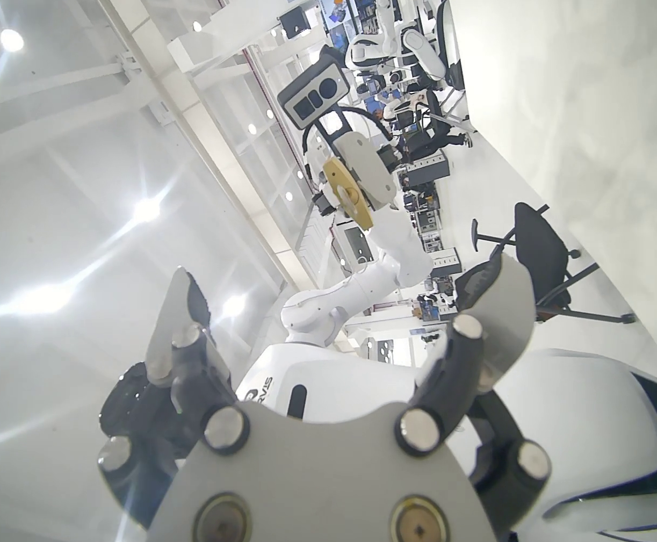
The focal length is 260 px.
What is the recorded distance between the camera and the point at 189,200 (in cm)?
352.1

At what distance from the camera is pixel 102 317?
2.64 metres

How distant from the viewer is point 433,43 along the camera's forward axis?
202.6 cm

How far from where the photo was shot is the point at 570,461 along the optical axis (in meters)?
0.28

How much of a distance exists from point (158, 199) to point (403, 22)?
3250 millimetres

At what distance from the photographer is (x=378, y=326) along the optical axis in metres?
5.92

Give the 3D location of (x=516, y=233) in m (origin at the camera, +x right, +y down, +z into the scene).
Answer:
(0.960, -0.190, 1.279)

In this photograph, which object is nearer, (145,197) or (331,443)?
(331,443)

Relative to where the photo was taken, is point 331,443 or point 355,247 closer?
point 331,443

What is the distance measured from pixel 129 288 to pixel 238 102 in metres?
3.52

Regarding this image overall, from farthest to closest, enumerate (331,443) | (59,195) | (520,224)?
1. (59,195)
2. (520,224)
3. (331,443)

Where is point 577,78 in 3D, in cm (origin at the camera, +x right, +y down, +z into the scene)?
(27.3, -20.9, 24.5)

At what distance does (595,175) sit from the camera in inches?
10.71

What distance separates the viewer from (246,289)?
4.14 meters

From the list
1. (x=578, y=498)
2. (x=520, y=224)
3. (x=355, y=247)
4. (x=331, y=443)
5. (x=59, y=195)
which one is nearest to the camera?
(x=331, y=443)

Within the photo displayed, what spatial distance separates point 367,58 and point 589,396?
2392 millimetres

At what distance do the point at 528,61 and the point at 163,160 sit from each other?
402.4 centimetres

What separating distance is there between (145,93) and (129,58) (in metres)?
0.44

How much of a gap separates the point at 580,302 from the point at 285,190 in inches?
183.95

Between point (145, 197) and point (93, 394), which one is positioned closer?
point (93, 394)

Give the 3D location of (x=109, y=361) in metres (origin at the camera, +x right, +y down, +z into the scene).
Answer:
(-2.326, 0.971, 2.653)

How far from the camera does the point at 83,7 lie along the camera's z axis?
8.089 ft

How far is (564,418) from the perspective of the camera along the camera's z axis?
0.995ft
